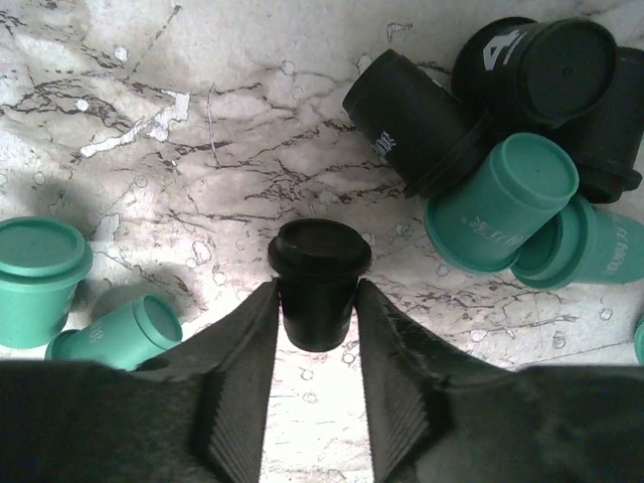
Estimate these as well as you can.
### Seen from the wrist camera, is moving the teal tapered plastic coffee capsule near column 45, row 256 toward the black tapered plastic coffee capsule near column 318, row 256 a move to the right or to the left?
right

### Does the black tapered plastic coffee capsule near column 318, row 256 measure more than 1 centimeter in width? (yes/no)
yes

